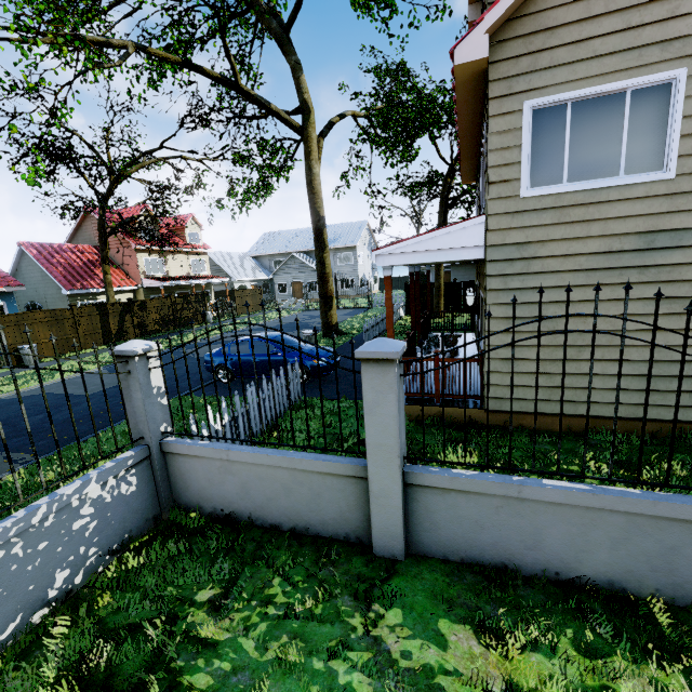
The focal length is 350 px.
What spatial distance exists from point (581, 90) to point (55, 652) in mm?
9161

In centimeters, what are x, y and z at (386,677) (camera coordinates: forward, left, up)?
(263, -31, -252)

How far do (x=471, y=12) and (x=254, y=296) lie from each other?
29820mm

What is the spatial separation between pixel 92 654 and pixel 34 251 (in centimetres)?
2869

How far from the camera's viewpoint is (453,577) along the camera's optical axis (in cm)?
346

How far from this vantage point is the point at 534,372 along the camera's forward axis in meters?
6.16

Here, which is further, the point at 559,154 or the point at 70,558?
the point at 559,154

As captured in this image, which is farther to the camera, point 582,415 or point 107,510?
point 582,415

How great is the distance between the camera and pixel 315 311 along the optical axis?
107 feet

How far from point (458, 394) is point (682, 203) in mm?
4417

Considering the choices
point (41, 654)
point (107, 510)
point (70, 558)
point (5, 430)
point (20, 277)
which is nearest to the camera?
point (41, 654)

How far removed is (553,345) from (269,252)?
139 ft

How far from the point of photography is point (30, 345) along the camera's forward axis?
3.42 m

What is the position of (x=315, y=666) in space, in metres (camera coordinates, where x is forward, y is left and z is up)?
(2.79, 0.25, -2.58)

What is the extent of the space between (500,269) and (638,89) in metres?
2.99

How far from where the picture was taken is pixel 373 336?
15719mm

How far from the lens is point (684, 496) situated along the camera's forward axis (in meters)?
2.92

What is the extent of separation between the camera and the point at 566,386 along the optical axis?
6.03m

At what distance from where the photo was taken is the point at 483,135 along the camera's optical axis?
6500mm

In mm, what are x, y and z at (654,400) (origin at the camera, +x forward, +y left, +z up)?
(5656, -5046, -893)

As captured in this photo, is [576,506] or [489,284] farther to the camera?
[489,284]

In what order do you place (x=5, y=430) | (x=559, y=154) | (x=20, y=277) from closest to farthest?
1. (x=559, y=154)
2. (x=5, y=430)
3. (x=20, y=277)

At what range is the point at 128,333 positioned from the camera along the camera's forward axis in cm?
2170
